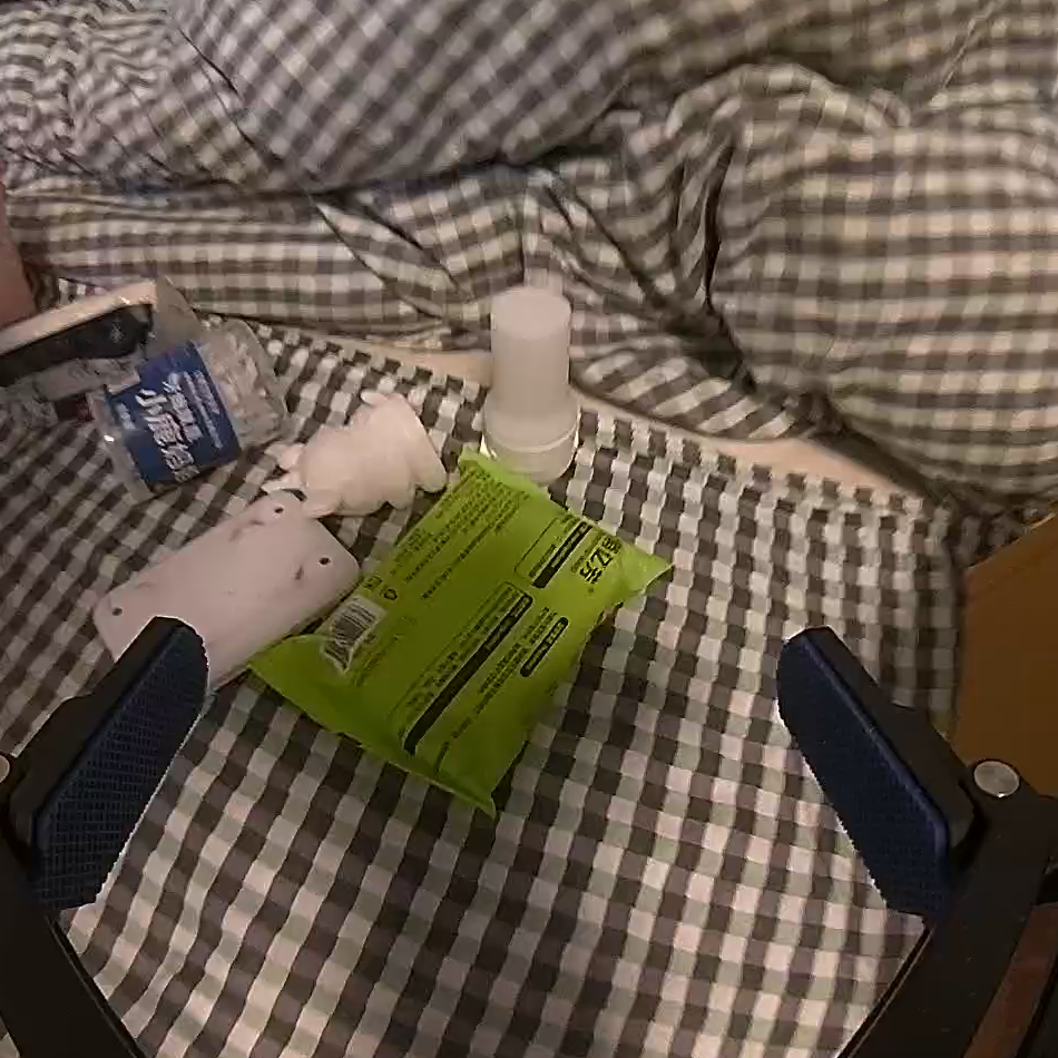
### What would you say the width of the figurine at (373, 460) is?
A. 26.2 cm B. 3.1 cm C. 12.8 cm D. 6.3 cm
D

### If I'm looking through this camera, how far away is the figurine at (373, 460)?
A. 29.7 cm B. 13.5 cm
A

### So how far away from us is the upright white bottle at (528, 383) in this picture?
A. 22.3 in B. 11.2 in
B

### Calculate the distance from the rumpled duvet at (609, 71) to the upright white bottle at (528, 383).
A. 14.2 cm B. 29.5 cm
A

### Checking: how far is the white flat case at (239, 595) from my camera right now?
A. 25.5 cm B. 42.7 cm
A

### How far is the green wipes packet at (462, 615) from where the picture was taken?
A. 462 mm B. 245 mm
B

